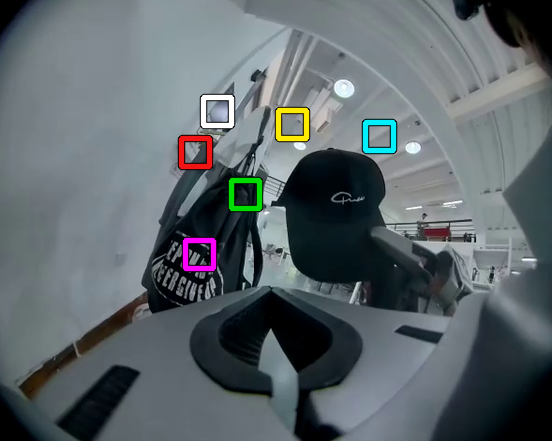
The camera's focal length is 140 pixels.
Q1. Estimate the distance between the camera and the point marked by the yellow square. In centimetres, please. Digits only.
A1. 467.1

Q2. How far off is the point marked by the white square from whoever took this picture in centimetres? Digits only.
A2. 101.9

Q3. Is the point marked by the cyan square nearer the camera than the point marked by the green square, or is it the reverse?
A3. point marked by the green square

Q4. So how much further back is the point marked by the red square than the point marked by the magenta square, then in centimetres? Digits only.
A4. 75.6

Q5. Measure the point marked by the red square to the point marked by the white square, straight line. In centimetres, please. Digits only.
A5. 43.3

